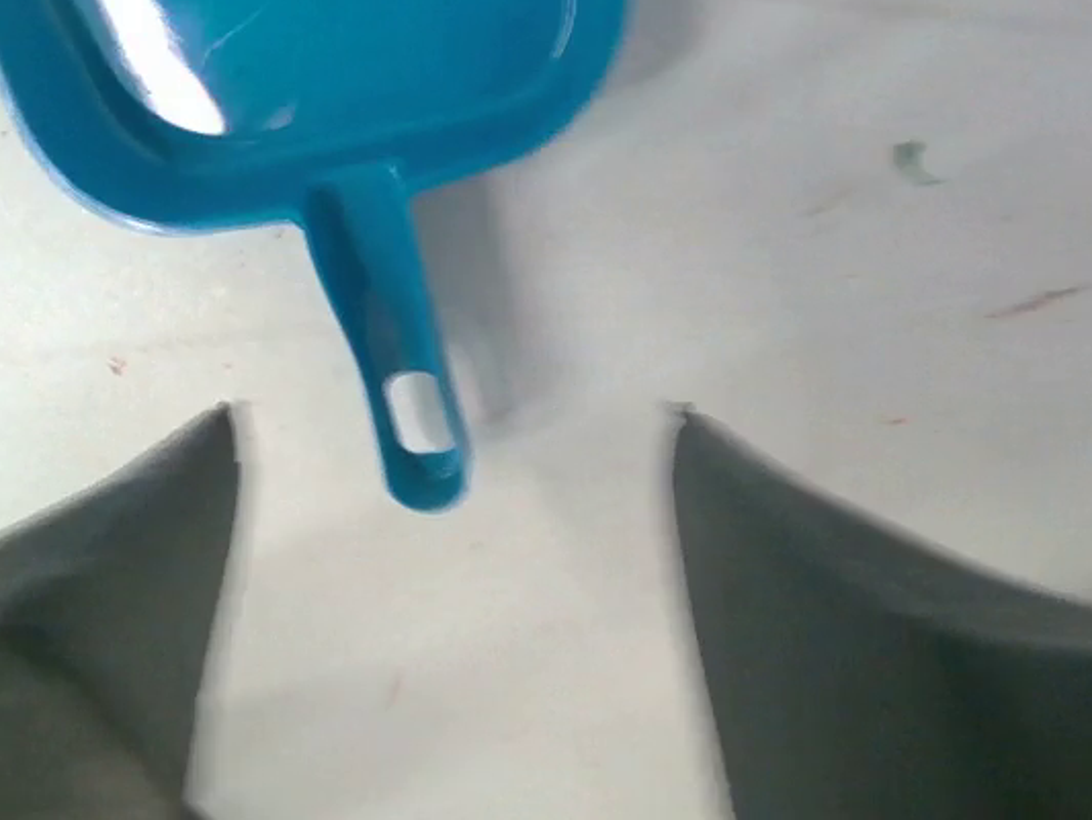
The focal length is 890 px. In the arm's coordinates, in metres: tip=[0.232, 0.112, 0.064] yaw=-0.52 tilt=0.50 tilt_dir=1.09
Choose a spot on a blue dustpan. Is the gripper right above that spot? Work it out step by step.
Blue dustpan: pixel (298, 19)
Where the gripper would land: (463, 307)
Gap right in the picture ≈ -0.033 m
Gap up in the picture ≈ 0.062 m
Picture right, in the arm's axes = (cos(yaw), sin(yaw)) = (cos(-0.52), sin(-0.52)) = (0.868, -0.497)
Picture up, in the arm's axes = (-sin(yaw), cos(yaw)) = (0.497, 0.868)
Move = gap right × picture right + gap up × picture up = -0.033 × (0.868, -0.497) + 0.062 × (0.497, 0.868) = (0.002, 0.070) m
Target = tip + move = (0.232, 0.112) + (0.002, 0.070) = (0.234, 0.182) m
Length of the move = √(0.002² + 0.070²) = 0.070 m
Lined up (within 0.02 m)? 0.070 ≥ 0.02, so no
